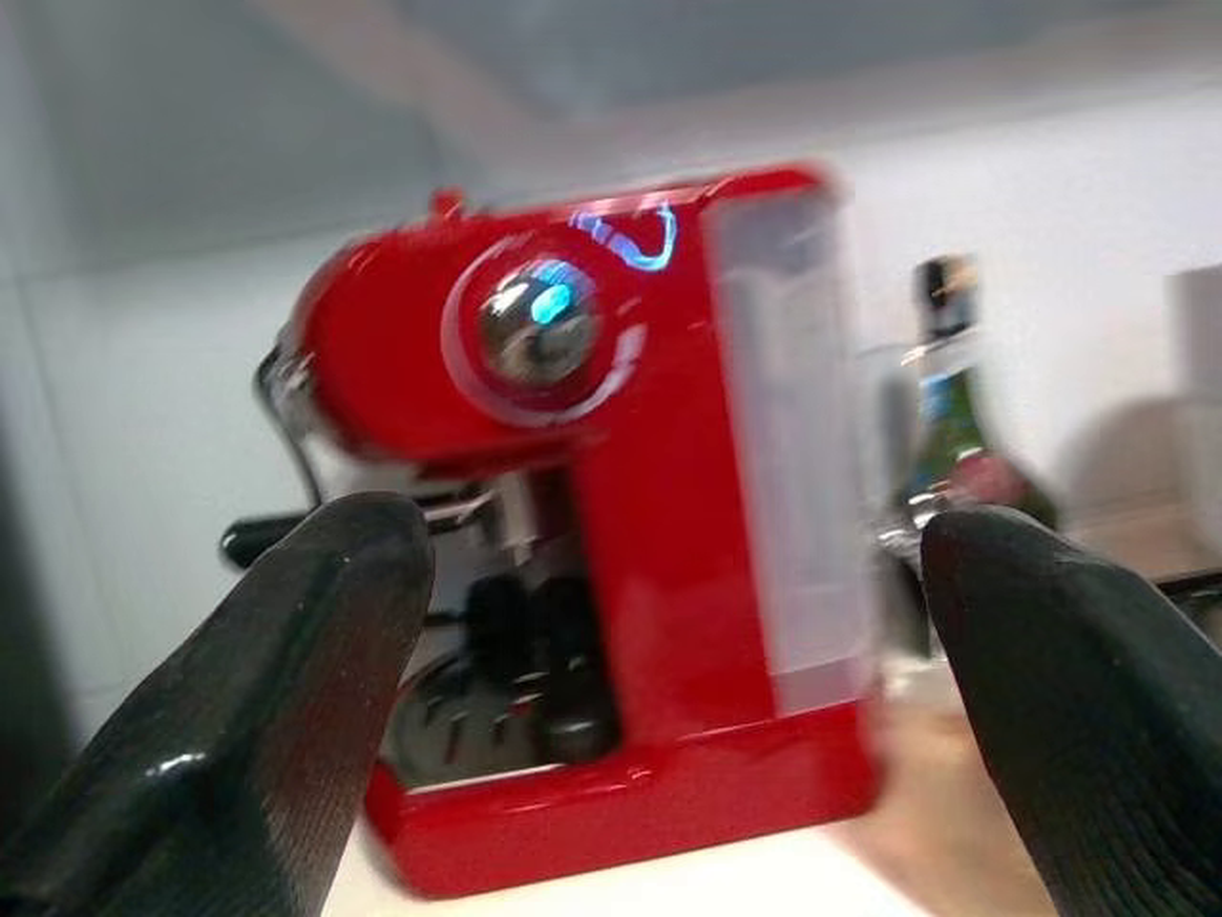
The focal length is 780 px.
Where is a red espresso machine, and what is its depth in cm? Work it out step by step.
Pixel: (621, 362)
Endpoints: (545, 206), (607, 864)
Size in the image = √((607 − 545)² + (864 − 206)²) = 661 px
Actual size ≈ 27.6 cm
Distance = focal length × actual size / size in the image = 780 × 27.6 / 661 = 32.6 cm
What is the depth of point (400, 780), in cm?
36.1
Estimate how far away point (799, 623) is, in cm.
32.9
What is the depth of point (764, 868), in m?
0.325
